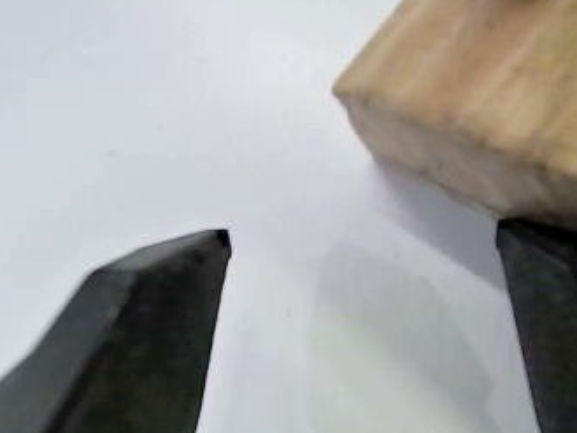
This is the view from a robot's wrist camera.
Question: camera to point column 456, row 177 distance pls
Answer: 0.102 m

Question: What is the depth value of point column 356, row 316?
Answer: 0.113 m

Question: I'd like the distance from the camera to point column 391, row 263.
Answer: 0.115 m

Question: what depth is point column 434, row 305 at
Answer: 0.106 m

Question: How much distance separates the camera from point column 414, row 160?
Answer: 0.112 m

